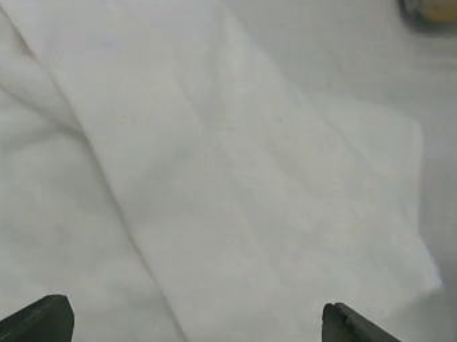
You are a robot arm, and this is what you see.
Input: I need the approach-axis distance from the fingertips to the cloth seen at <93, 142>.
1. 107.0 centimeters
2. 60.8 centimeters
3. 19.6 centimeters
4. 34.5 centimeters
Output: 3
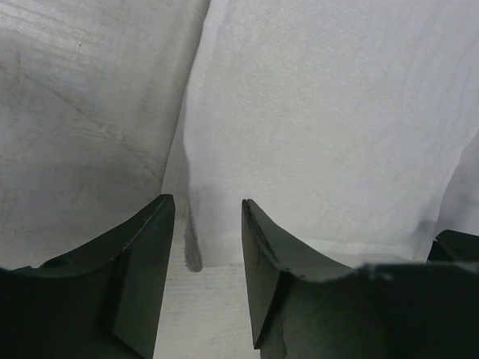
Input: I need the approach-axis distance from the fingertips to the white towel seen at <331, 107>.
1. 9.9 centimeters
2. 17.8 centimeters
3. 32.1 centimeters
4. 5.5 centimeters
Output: 1
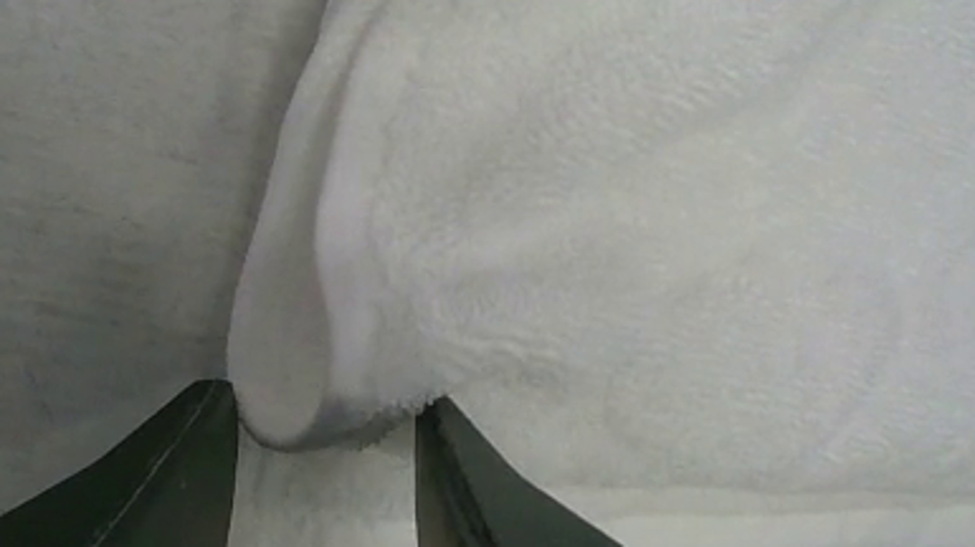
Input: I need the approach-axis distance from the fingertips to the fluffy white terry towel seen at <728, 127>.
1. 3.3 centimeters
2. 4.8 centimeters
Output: 2
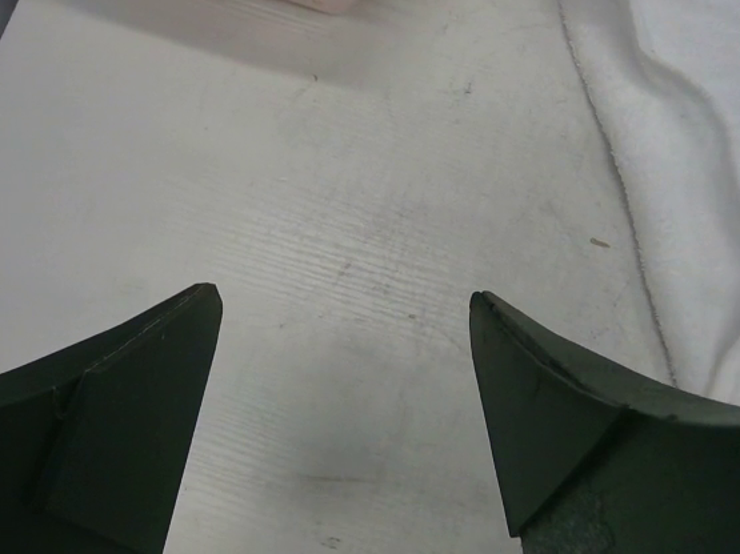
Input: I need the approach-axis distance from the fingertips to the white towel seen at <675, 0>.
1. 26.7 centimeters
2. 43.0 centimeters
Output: 1
